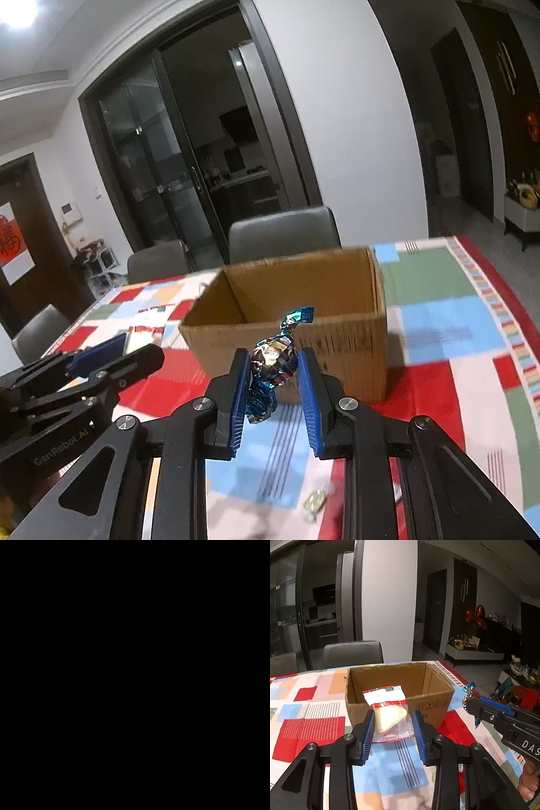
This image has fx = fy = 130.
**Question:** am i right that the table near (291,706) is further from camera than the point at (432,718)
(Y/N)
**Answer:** Y

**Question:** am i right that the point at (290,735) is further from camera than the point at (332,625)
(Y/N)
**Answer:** N

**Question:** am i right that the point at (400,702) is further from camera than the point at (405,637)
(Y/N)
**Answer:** N

